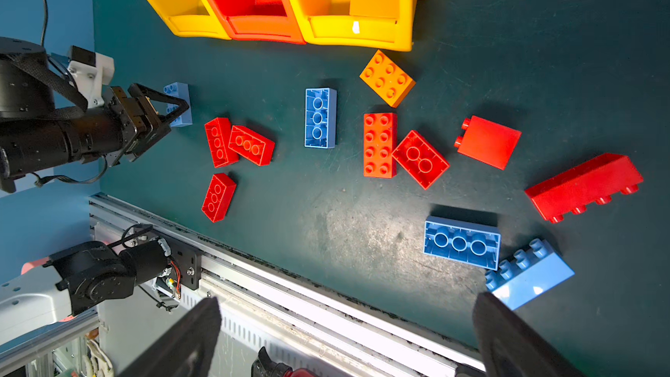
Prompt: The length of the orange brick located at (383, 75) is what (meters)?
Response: Around 0.050m, longest side.

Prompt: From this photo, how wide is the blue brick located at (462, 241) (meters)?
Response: It's about 0.036m across.

